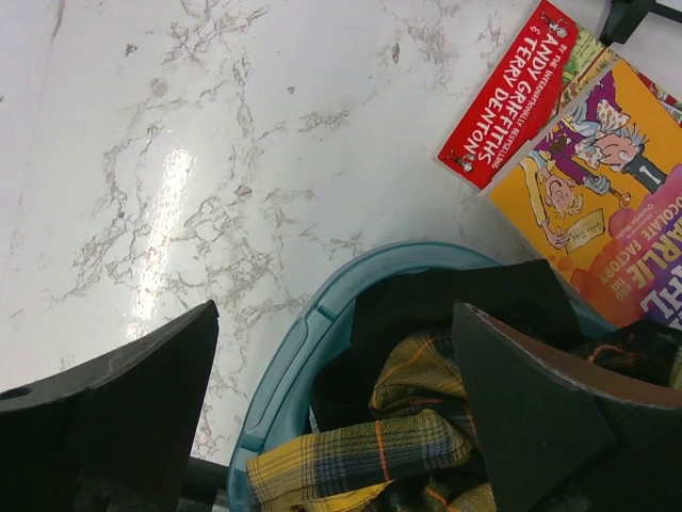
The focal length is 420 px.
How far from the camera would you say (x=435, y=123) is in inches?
12.18

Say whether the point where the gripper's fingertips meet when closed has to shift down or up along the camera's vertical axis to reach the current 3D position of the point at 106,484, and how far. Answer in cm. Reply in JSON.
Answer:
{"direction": "down", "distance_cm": 2.3}

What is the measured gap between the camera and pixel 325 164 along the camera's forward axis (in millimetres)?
313

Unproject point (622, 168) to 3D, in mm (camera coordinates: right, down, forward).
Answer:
(197, -62, 286)

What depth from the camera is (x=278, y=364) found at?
25.8cm

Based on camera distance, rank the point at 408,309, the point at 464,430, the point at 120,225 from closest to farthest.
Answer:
1. the point at 464,430
2. the point at 408,309
3. the point at 120,225

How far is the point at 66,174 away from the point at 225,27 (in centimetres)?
16.2

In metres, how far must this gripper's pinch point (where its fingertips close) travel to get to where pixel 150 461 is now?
0.07

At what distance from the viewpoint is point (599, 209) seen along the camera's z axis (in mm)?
288

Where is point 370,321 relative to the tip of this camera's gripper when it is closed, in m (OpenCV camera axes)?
(0.021, 0.019, 0.108)

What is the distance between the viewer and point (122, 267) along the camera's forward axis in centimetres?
32.4

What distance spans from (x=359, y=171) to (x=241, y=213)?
96 mm

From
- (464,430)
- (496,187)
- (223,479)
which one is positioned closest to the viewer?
(464,430)

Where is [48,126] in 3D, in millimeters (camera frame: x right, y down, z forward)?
(-216, -97, 306)

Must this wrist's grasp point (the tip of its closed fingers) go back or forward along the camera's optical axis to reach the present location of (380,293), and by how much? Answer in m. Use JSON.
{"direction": "forward", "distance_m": 0.103}

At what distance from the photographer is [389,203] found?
1.045 feet

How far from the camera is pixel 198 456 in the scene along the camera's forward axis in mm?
353

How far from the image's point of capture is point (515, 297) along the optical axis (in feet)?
0.74

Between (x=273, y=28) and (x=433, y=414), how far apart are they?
276mm

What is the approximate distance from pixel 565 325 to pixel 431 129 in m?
0.17

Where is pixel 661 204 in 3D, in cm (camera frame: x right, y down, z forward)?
(22.7, -3.7, 29.1)

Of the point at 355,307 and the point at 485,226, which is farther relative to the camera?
the point at 485,226

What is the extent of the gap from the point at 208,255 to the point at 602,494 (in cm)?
29.6

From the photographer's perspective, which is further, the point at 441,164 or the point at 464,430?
the point at 441,164

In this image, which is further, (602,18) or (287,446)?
(602,18)

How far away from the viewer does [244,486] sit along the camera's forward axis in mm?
262

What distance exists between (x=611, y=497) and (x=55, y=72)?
0.38 m
